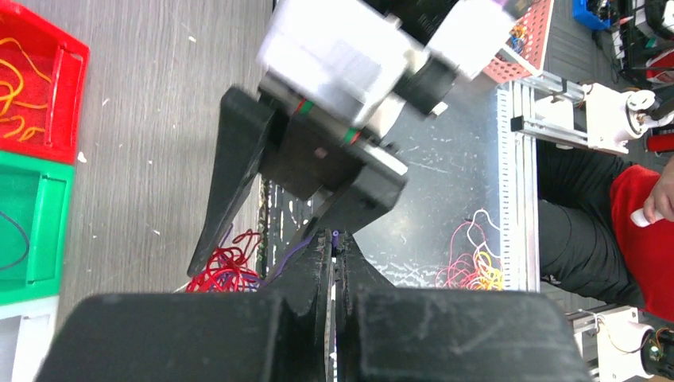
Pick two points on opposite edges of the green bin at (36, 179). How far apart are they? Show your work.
True size ~ 12.0 cm
Opposite edges: (36, 158), (36, 298)
Size in the image = 298 - 158 = 140 px
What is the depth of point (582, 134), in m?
0.797
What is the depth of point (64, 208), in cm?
31.8
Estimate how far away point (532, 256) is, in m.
0.715
